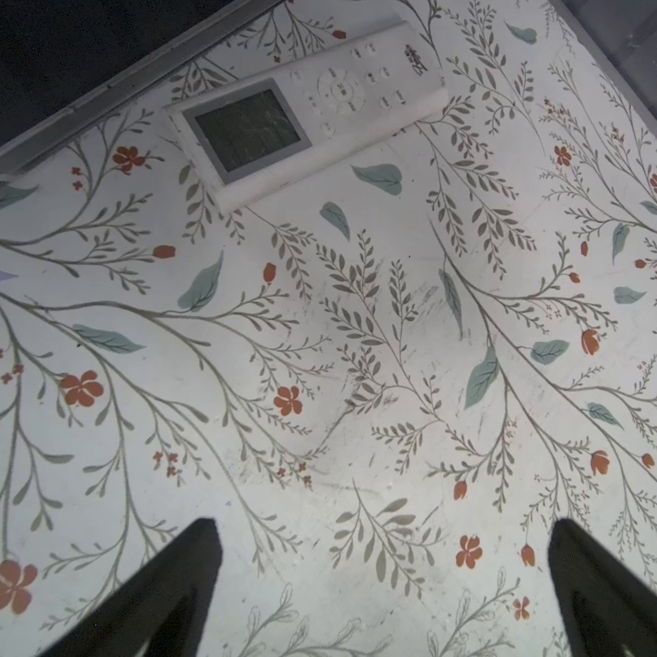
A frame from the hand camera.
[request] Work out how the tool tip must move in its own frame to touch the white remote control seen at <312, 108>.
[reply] left 3.8 centimetres, then up 9.7 centimetres, then forward 16.5 centimetres
